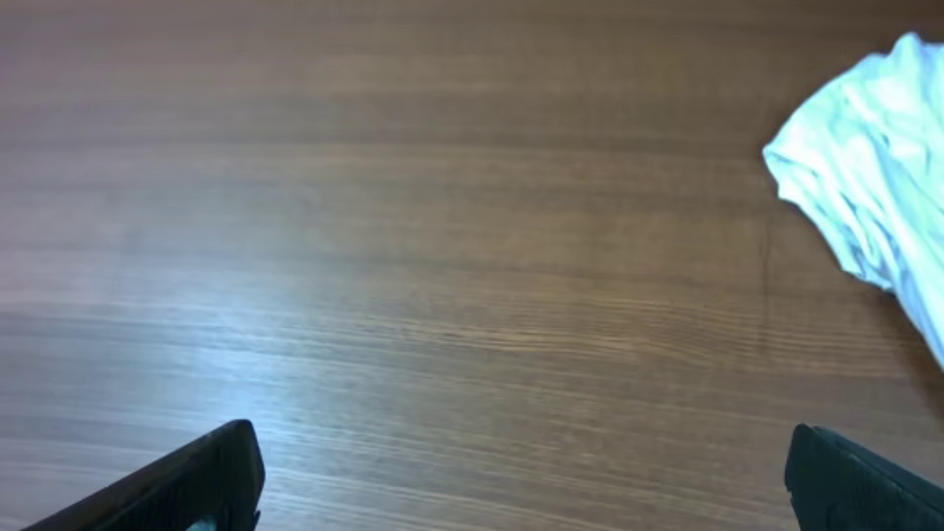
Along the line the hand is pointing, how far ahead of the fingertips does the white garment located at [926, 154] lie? 0.271 m
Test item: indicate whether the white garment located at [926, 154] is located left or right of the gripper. right
